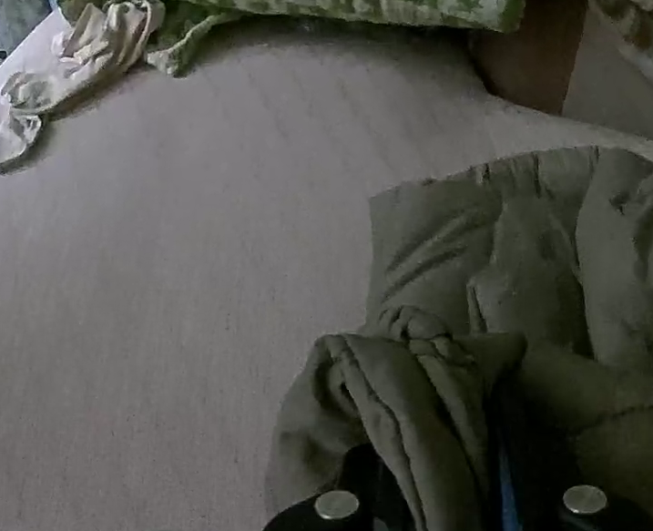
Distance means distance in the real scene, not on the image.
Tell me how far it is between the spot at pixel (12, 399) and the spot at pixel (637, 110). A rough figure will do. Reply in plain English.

It comes to 61 centimetres.

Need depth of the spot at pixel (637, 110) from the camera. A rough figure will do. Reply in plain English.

I'd say 50 centimetres.

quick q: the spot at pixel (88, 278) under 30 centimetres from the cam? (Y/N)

N

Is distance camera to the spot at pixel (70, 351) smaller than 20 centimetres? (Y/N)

N

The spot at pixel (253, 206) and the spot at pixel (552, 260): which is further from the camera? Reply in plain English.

My answer is the spot at pixel (253, 206).

